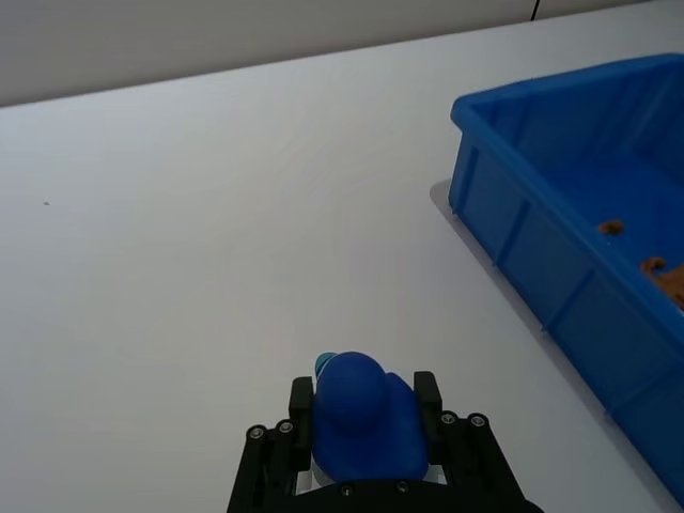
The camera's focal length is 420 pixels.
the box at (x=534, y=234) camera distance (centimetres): 20.1
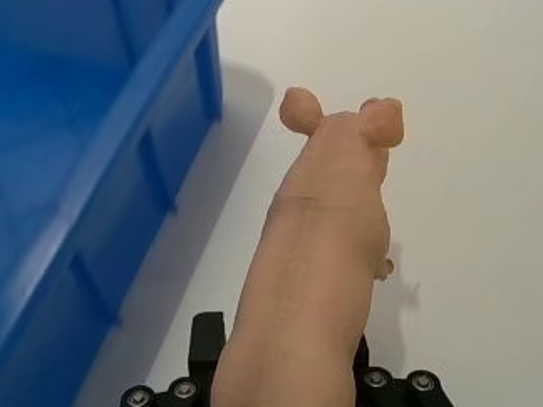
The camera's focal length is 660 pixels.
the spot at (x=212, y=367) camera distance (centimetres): 15.1
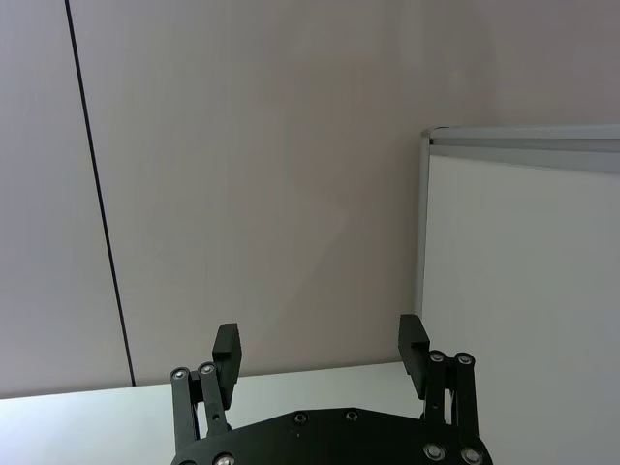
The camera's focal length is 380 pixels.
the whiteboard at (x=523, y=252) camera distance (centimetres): 31.5
